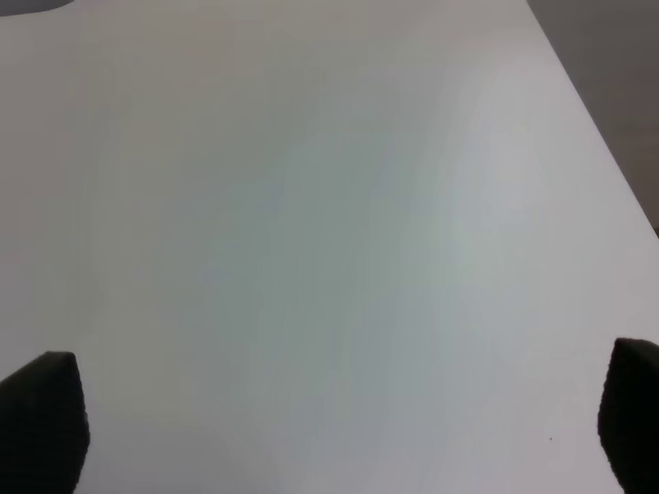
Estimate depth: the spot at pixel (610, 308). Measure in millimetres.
350 millimetres or so.
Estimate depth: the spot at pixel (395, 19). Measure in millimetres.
537 millimetres or so.
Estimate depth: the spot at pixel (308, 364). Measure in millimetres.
324 millimetres or so.
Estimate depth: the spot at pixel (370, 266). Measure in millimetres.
366 millimetres or so.
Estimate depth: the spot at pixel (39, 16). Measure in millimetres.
529 millimetres or so.
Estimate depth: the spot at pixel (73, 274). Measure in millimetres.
361 millimetres or so.
